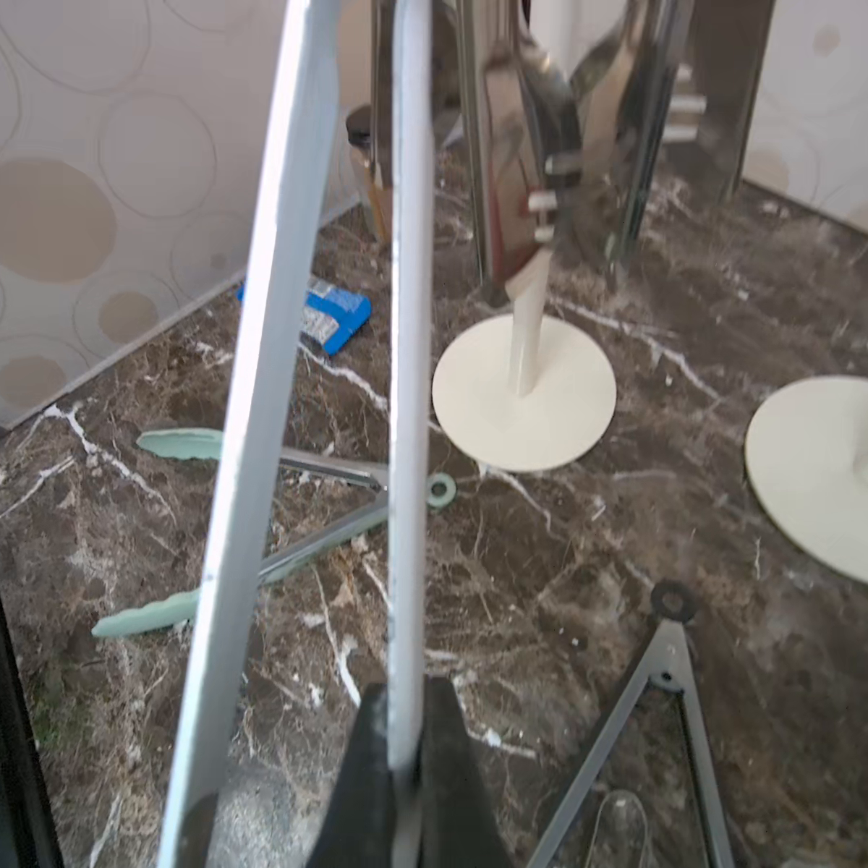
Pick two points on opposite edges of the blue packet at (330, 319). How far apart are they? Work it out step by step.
Physical span: about 5.7 cm
Opposite edges: (320, 346), (342, 289)
Span in pixels = sqrt((342 - 320)^2 + (346 - 289)^2) = 61 px
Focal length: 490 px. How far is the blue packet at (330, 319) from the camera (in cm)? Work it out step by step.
Depth = focal length * physical span / span in pixels = 490 * 5.7 / 61 = 45.8 cm
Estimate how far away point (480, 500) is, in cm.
34.3
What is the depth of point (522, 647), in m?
0.292
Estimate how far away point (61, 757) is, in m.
0.302
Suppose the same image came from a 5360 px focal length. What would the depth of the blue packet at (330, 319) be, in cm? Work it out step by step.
Depth = focal length * physical span / span in pixels = 5360 * 5.7 / 61 = 500.9 cm
